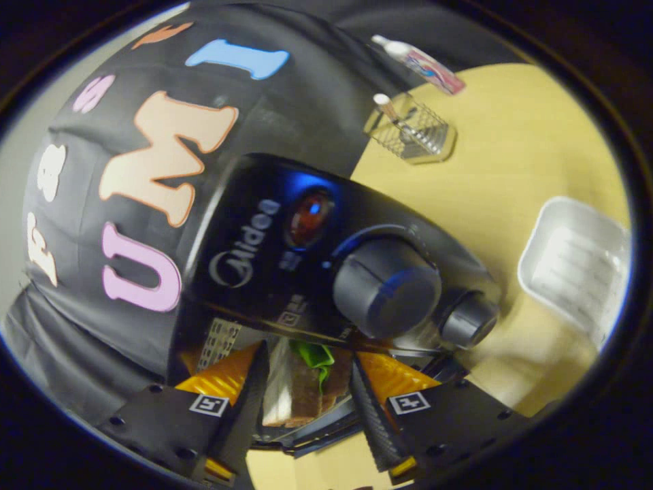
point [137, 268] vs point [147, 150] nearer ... Point [147, 150]
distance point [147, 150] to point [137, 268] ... 39 cm
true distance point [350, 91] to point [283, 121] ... 22 cm
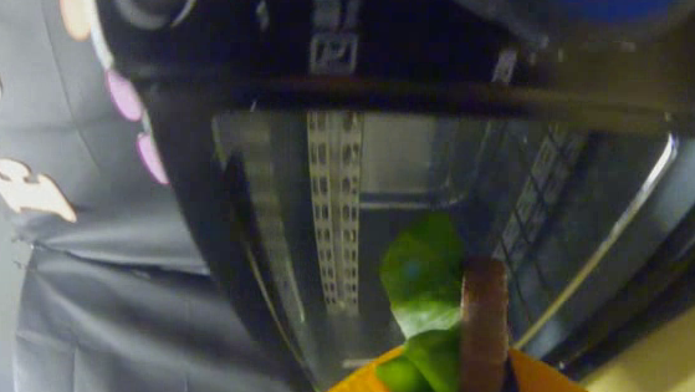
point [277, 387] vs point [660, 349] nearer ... Point [660, 349]
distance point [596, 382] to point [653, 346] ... 7 cm
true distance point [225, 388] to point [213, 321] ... 20 cm
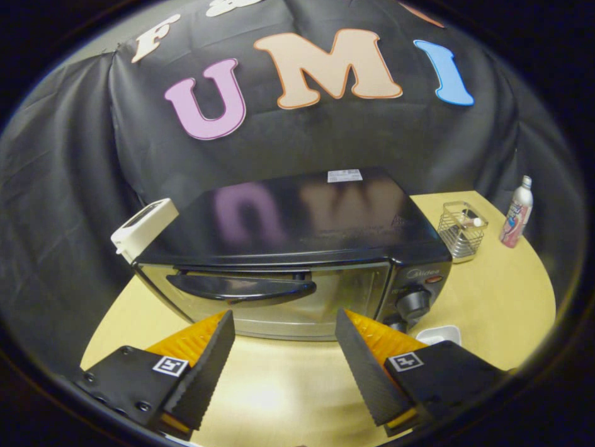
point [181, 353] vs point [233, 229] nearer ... Point [181, 353]
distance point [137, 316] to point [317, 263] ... 46 cm
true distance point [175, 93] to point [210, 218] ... 63 cm
